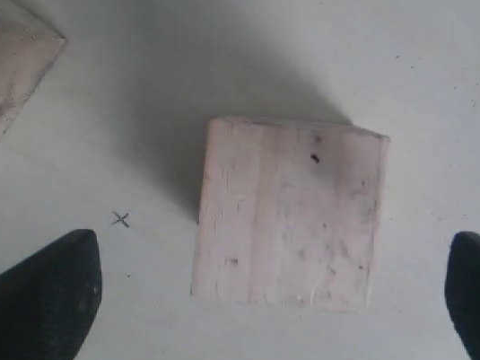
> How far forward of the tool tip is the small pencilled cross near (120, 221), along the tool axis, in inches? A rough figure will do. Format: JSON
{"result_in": 3}
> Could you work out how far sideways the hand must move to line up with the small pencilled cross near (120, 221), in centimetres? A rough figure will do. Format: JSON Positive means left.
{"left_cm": 7}
